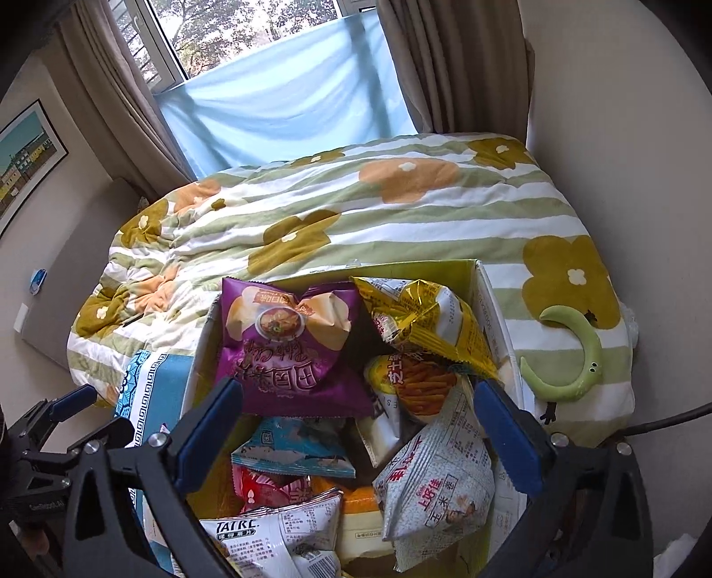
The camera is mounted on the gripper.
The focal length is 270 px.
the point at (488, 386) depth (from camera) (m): 0.100
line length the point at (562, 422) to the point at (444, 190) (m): 0.596
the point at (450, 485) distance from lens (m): 0.111
